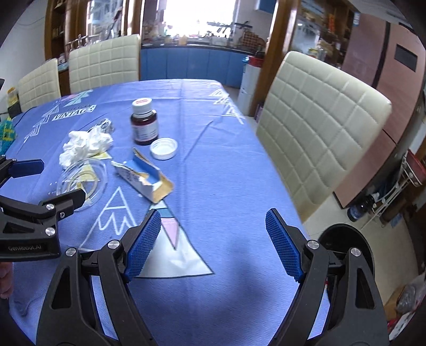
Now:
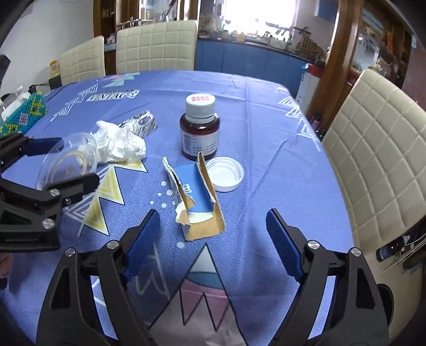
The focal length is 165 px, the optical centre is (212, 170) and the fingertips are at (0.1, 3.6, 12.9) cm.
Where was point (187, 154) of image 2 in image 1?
[138, 141]
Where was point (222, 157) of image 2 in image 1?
[162, 138]
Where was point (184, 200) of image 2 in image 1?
[141, 175]
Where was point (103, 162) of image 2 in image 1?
[83, 159]
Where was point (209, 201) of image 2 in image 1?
[156, 175]
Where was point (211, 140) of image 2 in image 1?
[152, 128]
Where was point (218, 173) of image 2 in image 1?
[161, 149]
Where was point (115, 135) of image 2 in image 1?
[88, 136]
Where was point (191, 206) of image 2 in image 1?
[147, 177]
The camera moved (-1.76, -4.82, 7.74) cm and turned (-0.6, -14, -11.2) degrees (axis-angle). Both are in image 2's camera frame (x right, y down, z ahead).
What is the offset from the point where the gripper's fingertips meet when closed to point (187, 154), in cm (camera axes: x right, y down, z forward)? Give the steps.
Same point in image 1: (138, 141)
Lens distortion: too large to triangulate
Depth by eye ≈ 19.1 cm
Right of the camera = (x - centre x) × depth / focal length = (187 - 212) × 19.1 / 165 = -2.9 cm
Down from the camera = (y - centre y) × depth / focal length = (154 - 170) × 19.1 / 165 = -1.9 cm
Offset = (right, down, depth) - fingertips = (-2.9, -1.9, 19.1) - (0.1, 3.6, 12.9) = (-3.0, -5.5, 6.2) cm
Would the fingertips close on that exact spot? no
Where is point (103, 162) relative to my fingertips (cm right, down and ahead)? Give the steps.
Same point in image 1: (83, 159)
Lens distortion: too large to triangulate
Depth by eye ≈ 17.6 cm
Right of the camera ≈ -13.8 cm
Down from the camera ≈ -1.1 cm
Offset = (right, down, depth) - fingertips = (-13.8, -1.1, 17.6) - (0.1, 3.6, 12.9) = (-13.9, -4.7, 4.7) cm
Would the fingertips close on that exact spot? no
